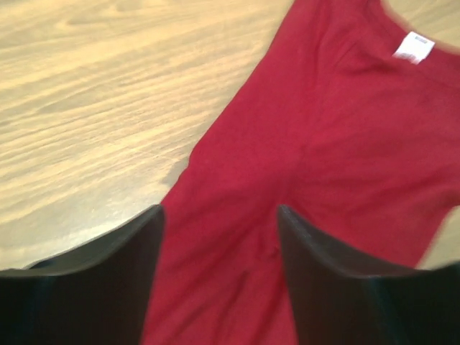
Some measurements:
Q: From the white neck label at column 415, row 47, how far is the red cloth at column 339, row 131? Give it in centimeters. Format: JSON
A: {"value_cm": 11.7}
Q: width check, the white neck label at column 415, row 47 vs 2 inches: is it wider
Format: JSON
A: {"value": false}
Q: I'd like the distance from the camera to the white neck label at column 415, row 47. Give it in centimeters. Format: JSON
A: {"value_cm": 27.0}
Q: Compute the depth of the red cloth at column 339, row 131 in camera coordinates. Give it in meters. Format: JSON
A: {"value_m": 0.256}
